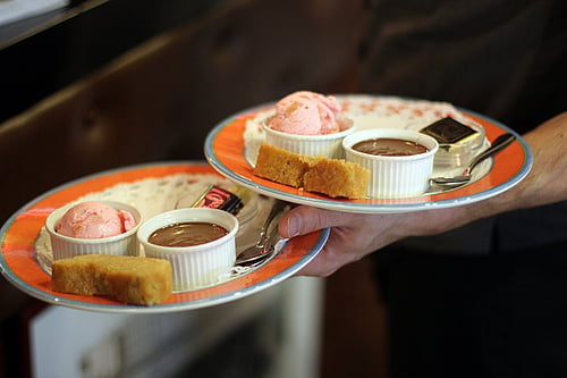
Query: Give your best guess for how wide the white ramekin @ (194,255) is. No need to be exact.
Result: 0.08 meters
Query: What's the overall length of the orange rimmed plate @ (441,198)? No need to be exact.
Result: 0.26 meters
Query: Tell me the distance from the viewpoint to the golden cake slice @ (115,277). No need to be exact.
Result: 0.82 meters
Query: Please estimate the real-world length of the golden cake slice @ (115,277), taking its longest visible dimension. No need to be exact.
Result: 0.09 meters
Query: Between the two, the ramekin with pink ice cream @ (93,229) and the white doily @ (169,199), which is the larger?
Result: the white doily
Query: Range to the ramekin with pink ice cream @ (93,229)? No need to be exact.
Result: 0.88 meters
